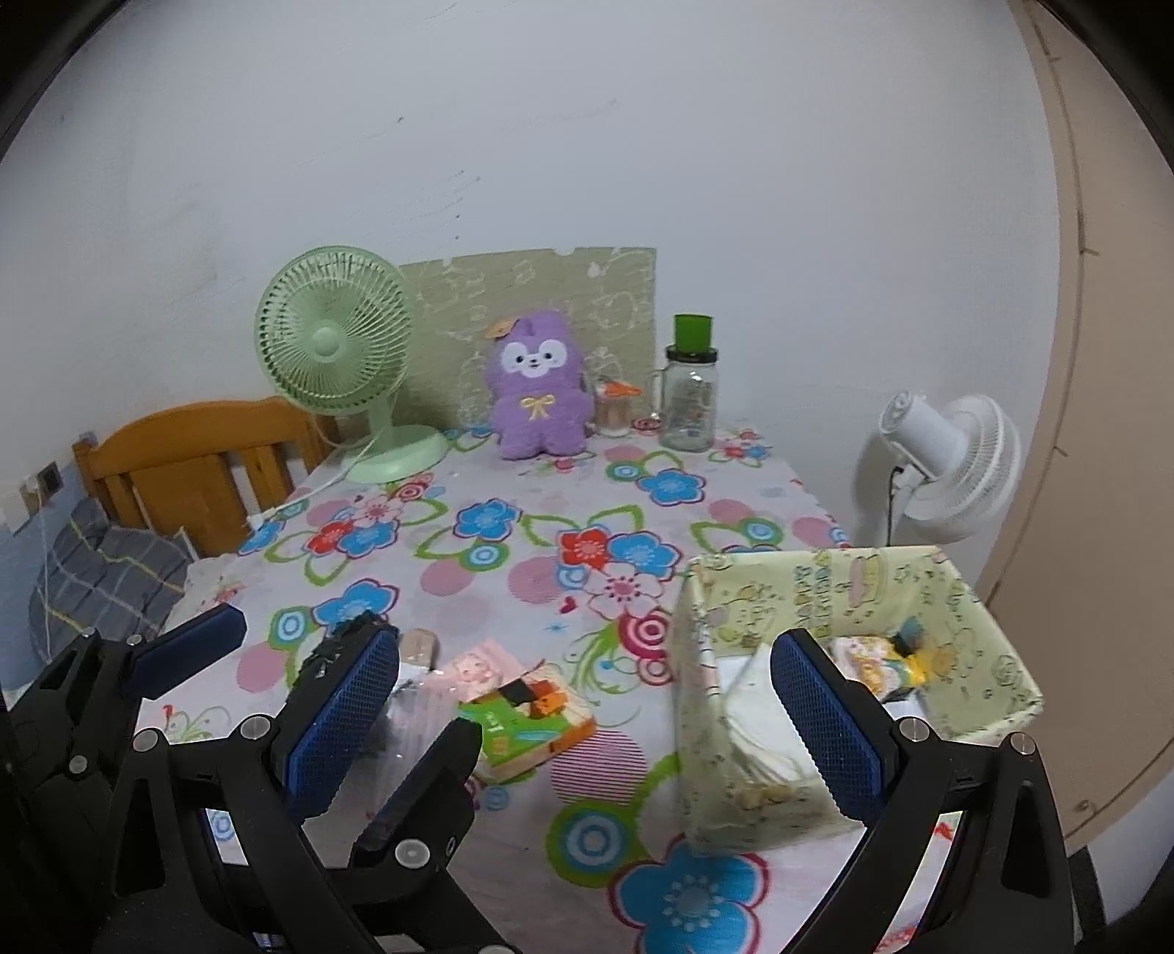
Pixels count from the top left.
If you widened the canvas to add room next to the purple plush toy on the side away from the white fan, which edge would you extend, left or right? Left
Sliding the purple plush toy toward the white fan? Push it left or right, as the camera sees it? Right
